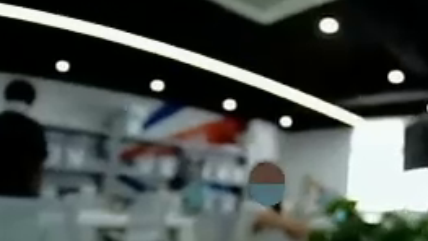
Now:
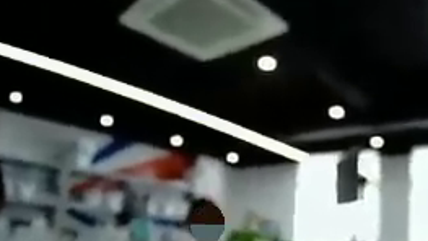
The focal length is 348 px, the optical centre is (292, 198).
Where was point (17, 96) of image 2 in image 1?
[64, 65]
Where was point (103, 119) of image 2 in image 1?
[153, 84]
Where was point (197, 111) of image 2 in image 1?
[252, 74]
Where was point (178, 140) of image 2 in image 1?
[231, 104]
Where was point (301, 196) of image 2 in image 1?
[356, 161]
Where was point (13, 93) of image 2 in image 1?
[60, 62]
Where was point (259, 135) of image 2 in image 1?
[315, 99]
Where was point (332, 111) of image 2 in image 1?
[392, 76]
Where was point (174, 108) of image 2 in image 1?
[228, 71]
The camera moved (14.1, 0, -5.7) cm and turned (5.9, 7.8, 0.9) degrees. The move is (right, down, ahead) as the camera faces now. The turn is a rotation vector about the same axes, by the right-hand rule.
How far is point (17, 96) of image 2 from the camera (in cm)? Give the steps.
In image 1: (64, 65)
Lens distortion: too large to triangulate
Depth ≈ 359.5 cm
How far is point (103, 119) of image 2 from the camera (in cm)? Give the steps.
In image 1: (153, 84)
Lens distortion: too large to triangulate
Depth ≈ 495.7 cm
